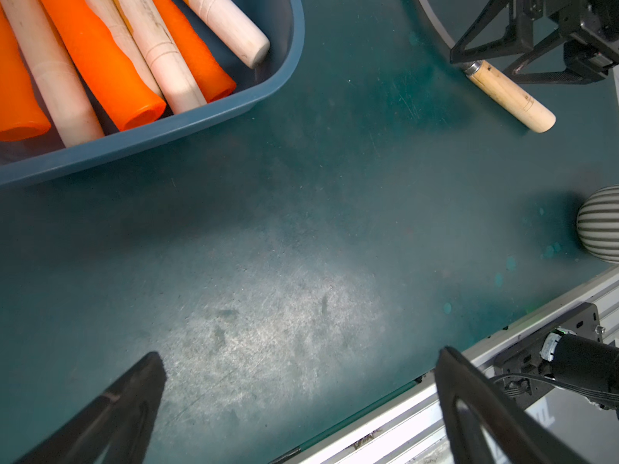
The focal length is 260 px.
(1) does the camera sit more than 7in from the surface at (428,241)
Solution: yes
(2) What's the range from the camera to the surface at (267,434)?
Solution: approximately 23.5cm
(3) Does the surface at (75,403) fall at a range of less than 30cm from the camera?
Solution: yes
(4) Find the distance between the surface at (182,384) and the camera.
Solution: approximately 20.7cm
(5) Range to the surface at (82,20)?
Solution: approximately 15.1cm
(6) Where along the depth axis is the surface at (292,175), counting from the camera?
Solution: approximately 24.2cm
